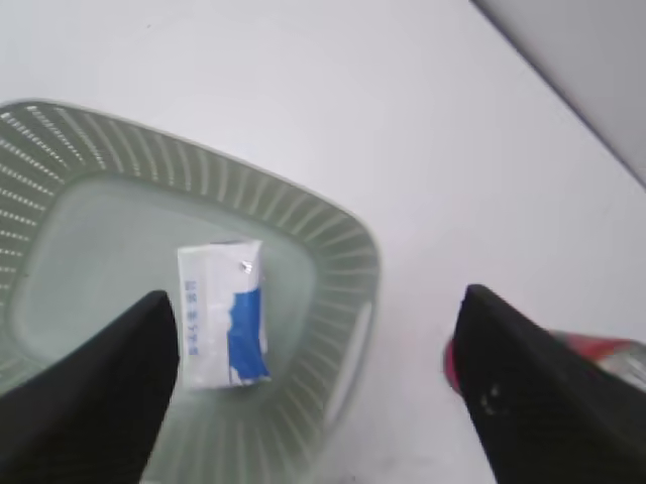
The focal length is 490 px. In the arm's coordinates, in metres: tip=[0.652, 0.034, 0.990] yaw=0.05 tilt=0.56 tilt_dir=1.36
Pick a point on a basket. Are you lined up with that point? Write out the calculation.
Basket: pixel (333, 263)
Where the gripper would land: (264, 297)
Offset right in the image ~ 0.044 m
Offset up in the image ~ 0.022 m
Image right, in the arm's axes = (cos(yaw), sin(yaw)) = (cos(0.05), sin(0.05)) = (0.999, 0.050)
Image up, in the arm's axes = (-sin(yaw), cos(yaw)) = (-0.050, 0.999)
Move = offset right * image right + offset up * image up = 0.044 * (0.999, 0.050) + 0.022 * (-0.050, 0.999) = (0.043, 0.024) m
New position = tip + move = (0.652, 0.034) + (0.043, 0.024) = (0.695, 0.058) m
Distance to move = sqrt(0.043**2 + 0.024**2) = 0.049 m
Lined up (within 0.02 m)? 0.049 >= 0.02, so no
